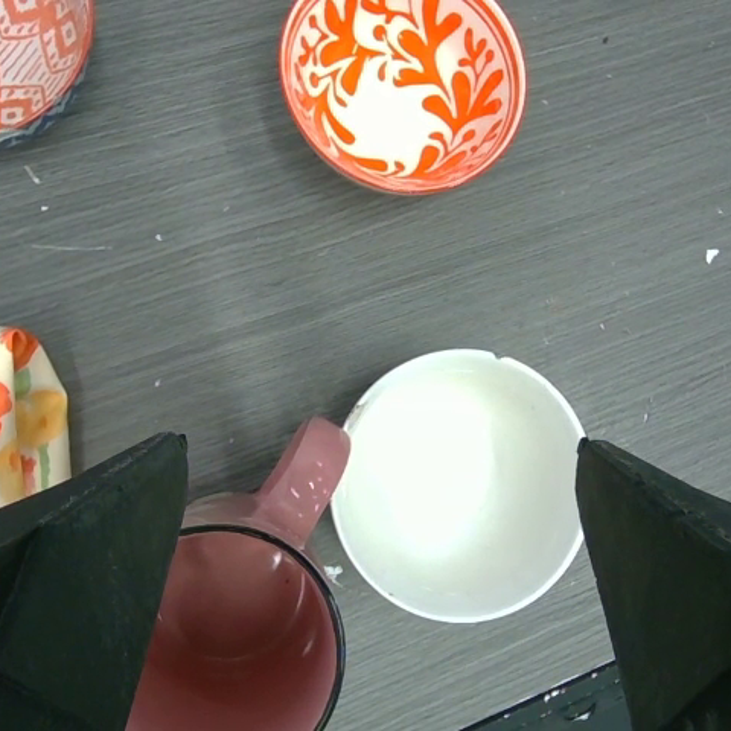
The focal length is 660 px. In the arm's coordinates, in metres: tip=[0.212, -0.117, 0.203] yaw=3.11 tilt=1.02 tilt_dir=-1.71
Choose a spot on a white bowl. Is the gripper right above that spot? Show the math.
White bowl: pixel (456, 513)
Where the gripper would land: (340, 452)
Error right in the picture: about 0.069 m
Error up in the picture: about -0.030 m
Picture right, in the arm's axes = (cos(yaw), sin(yaw)) = (cos(3.11), sin(3.11)) = (-1.000, 0.032)
Picture up, in the arm's axes = (-sin(yaw), cos(yaw)) = (-0.032, -1.000)
Move = error right * picture right + error up * picture up = 0.069 * (-1.000, 0.032) + (-0.030) * (-0.032, -1.000) = (-0.068, 0.032) m
Goal = tip + move = (0.212, -0.117) + (-0.068, 0.032) = (0.144, -0.085) m
Length of the move = sqrt((-0.068)^2 + 0.032^2) = 0.075 m
Lined up (within 0.02 m)? 0.075 >= 0.02, so no
